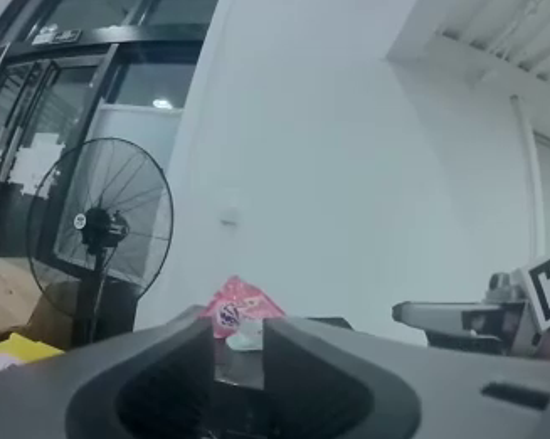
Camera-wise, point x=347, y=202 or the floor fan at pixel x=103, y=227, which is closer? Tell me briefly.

Should be the floor fan at pixel x=103, y=227.

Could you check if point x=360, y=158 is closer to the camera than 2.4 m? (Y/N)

Y.

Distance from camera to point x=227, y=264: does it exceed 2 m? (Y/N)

N.

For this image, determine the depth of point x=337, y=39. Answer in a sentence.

It's 1.44 m away.

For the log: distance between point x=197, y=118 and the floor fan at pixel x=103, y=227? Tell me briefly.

Roughly 0.79 m.

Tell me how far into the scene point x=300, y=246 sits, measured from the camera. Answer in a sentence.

That's 1.27 m.

